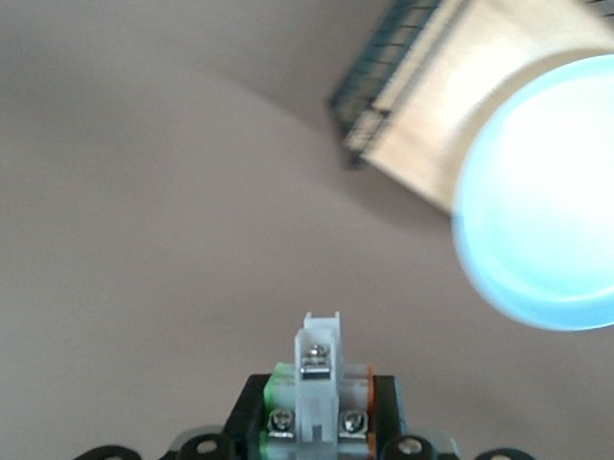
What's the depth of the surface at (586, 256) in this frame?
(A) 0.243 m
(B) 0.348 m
B
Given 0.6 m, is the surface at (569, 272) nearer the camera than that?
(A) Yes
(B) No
A
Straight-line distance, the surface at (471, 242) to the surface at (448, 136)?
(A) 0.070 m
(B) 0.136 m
A
